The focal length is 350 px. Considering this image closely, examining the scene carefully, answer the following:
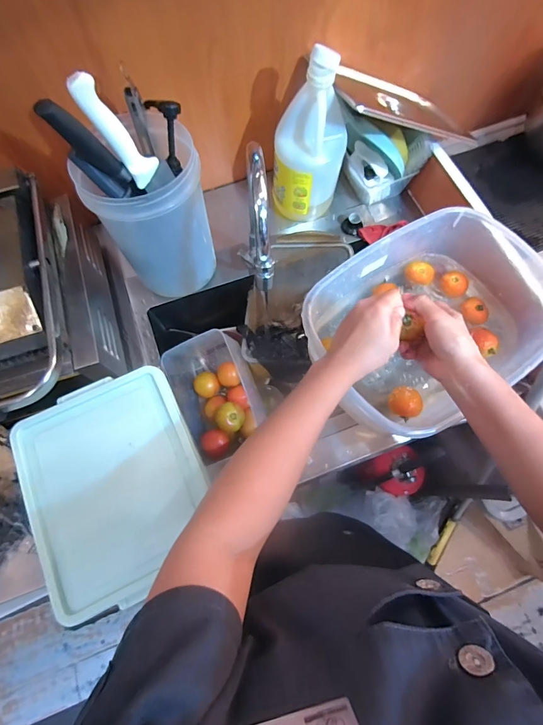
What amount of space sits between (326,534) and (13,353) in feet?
1.545

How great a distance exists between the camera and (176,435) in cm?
42.7

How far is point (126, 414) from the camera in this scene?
0.441 metres

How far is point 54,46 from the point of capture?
45.2 centimetres

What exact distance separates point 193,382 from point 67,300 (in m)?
0.246

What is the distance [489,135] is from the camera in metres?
0.818

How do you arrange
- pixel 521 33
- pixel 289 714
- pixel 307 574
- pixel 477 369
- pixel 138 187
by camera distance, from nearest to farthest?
1. pixel 289 714
2. pixel 307 574
3. pixel 477 369
4. pixel 138 187
5. pixel 521 33

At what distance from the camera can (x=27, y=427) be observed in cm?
42.6

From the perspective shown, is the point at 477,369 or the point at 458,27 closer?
the point at 477,369

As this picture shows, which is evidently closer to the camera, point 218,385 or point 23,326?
point 23,326

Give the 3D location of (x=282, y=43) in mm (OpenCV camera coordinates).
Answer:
(17, -482, 531)

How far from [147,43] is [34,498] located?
0.598 meters

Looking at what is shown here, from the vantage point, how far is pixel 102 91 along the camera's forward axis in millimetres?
504

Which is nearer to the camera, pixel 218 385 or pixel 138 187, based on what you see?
pixel 138 187

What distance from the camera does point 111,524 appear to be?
1.338 ft

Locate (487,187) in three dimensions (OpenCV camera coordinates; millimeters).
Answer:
(474, -383, 771)

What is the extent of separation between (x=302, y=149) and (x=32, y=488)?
604 mm

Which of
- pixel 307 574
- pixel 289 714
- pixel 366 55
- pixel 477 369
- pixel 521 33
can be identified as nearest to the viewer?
pixel 289 714

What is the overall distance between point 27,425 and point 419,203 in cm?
75.5

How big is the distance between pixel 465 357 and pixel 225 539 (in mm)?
300

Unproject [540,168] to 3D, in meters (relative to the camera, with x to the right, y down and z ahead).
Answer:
(0.584, -0.420, 0.762)

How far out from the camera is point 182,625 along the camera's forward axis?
211 mm

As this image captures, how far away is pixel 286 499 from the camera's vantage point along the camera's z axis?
12.82 inches
